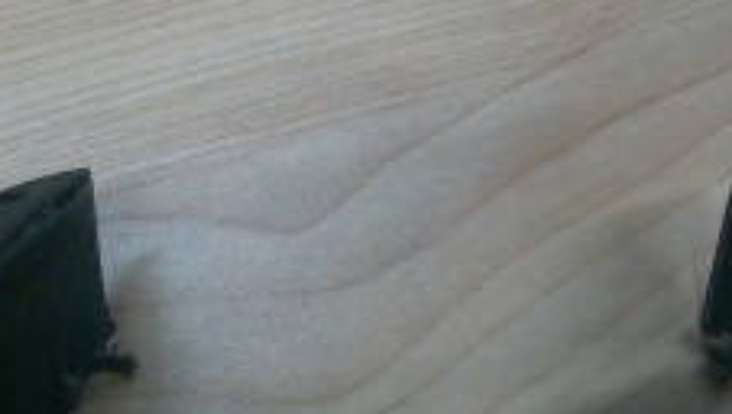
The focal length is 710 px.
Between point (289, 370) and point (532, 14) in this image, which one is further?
point (532, 14)

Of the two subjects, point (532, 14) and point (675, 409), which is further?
point (532, 14)

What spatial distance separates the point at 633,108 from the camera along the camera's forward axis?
11.6 cm

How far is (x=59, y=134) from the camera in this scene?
0.361 ft

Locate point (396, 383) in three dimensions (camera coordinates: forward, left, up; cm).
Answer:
(9.6, -0.4, -2.4)

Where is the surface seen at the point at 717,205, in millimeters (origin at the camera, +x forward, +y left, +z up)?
(110, -54, 0)

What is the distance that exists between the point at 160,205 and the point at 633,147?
75mm

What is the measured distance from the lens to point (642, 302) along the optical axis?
102 mm

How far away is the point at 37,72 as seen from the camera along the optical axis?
0.115 meters

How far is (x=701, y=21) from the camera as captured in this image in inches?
4.91

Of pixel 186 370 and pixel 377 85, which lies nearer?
pixel 186 370

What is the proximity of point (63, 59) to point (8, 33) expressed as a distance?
12 mm

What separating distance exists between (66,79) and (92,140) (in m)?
0.013

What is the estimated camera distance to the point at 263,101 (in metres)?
0.114

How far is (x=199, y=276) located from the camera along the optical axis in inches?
3.99

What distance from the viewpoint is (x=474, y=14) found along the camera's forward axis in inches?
4.85

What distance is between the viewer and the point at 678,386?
9.8 centimetres

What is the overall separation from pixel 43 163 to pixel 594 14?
9.6cm

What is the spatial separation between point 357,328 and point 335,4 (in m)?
0.058

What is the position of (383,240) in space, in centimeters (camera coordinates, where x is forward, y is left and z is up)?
(10.5, -0.3, -0.5)

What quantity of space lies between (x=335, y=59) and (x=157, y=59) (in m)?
0.030
